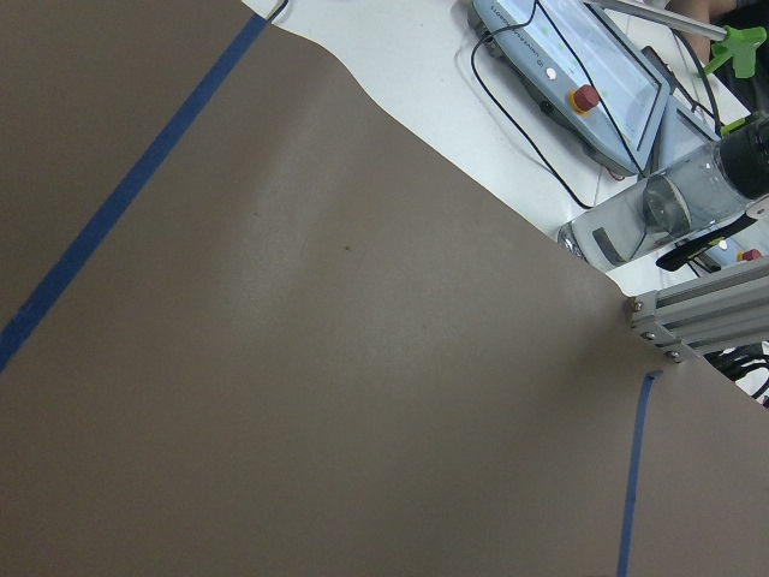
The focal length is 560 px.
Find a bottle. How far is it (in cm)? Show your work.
Position in the image: (711, 185)
Edge pixels: (659, 171), (691, 234)
Size in the image = sqrt((691 - 659)**2 + (234 - 171)**2) = 71 px
True size ~ 6.6 cm
Depth = focal length * true size / size in the image = 560 * 6.6 / 71 = 52.1 cm
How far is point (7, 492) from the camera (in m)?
0.227
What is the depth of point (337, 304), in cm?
33.4
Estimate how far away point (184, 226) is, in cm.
29.9
